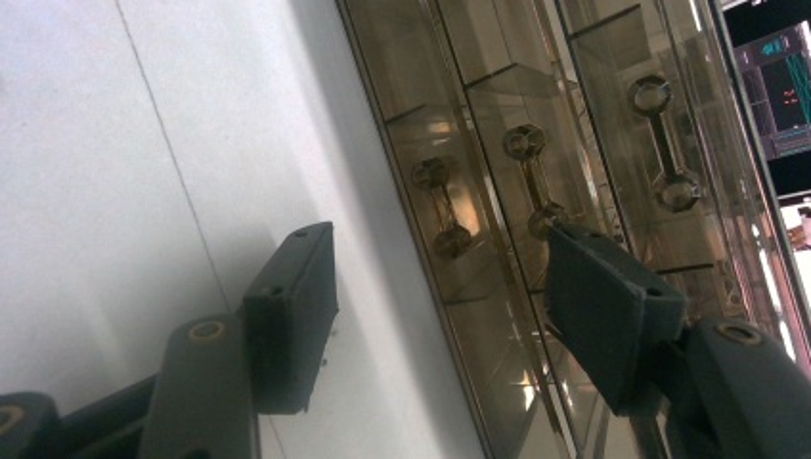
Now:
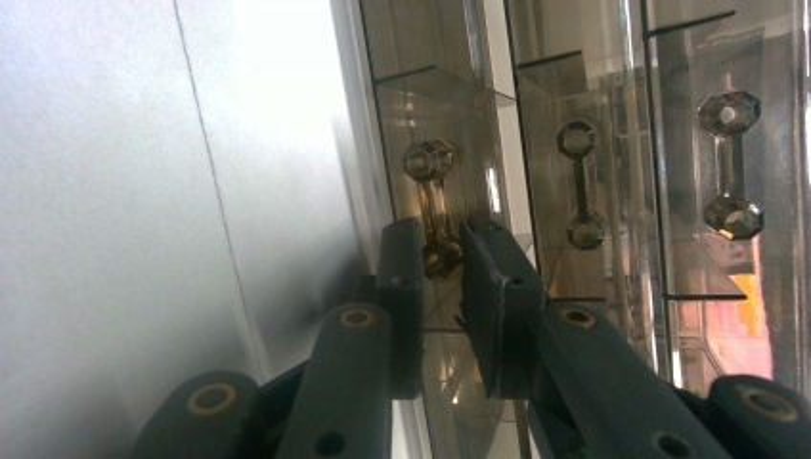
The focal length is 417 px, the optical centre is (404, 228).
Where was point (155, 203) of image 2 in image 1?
[152, 249]
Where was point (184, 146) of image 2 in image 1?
[170, 205]
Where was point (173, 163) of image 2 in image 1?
[162, 219]
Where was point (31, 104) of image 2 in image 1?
[58, 196]
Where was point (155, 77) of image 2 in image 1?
[143, 160]
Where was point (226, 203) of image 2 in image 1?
[210, 242]
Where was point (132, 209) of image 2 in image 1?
[134, 256]
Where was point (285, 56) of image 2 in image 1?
[253, 120]
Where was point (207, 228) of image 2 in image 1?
[195, 263]
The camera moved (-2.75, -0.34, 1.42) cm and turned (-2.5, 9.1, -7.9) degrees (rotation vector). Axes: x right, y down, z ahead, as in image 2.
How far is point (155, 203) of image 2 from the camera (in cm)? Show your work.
In image 1: (152, 249)
Lens distortion: small
Corrected for the turn = (152, 249) rotated by (2.5, -9.1, 7.9) degrees = (52, 188)
Disparity in x = 52 - 155 = -103 px
Pixels from centre = 52 - 404 = -352 px
Depth = (focal length * move right - pixels from centre * move ahead) / disparity = (417 * (-2.75) - (-352) * 1.42) / (-103) = (-1146.75 - (-499.84)) / (-103) = -646.91 / (-103) = 6.3 cm
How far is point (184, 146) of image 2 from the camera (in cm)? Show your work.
In image 1: (170, 205)
Lens distortion: small
Corrected for the turn = (170, 205) rotated by (2.5, -9.1, 7.9) degrees = (80, 142)
Disparity in x = 80 - 184 = -104 px
Pixels from centre = 80 - 404 = -324 px
Depth = (focal length * move right - pixels from centre * move ahead) / disparity = (417 * (-2.75) - (-324) * 1.42) / (-104) = (-1146.75 - (-460.08)) / (-104) = -686.67 / (-104) = 6.6 cm
